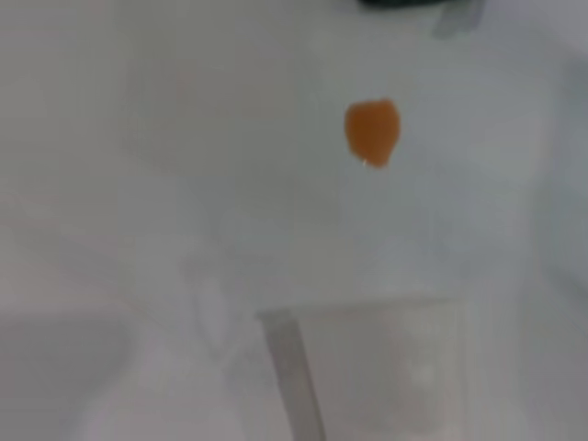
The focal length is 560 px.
depth from camera for the spot at pixel (179, 186)
(in centimeters) Digits only.
=> 27.9
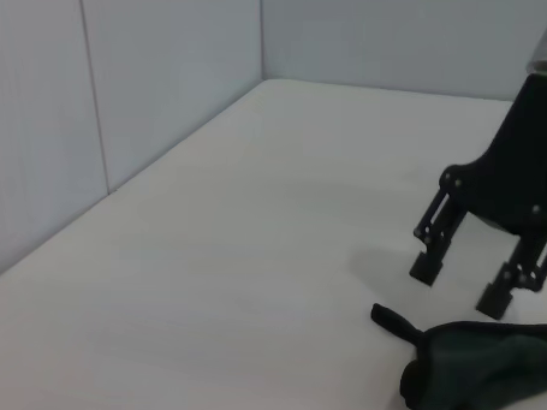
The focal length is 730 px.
depth from camera for the spot at pixel (134, 362)
(in centimeters) Digits only.
=> 49.7
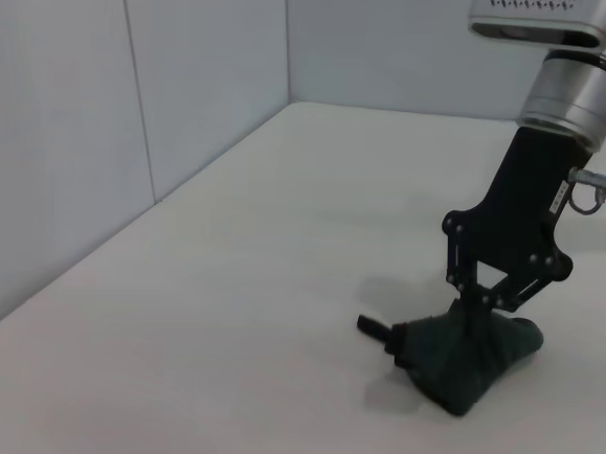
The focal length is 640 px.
depth from camera for the spot at pixel (525, 164)
(in centimeters) Digits only.
=> 42.8
